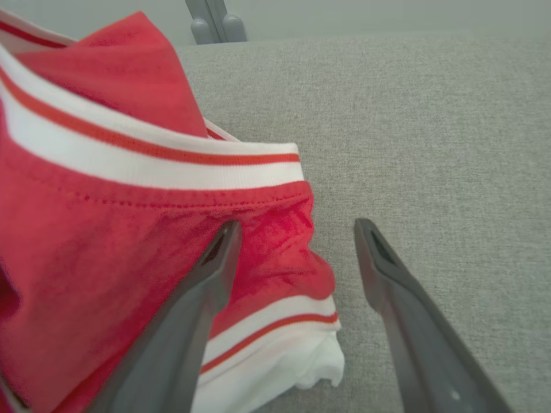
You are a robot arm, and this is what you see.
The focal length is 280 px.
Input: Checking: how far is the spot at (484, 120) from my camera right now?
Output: About 0.184 metres
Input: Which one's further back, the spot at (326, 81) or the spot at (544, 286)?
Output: The spot at (326, 81)
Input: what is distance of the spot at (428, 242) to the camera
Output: About 0.149 metres
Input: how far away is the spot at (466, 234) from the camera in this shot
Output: About 0.148 metres
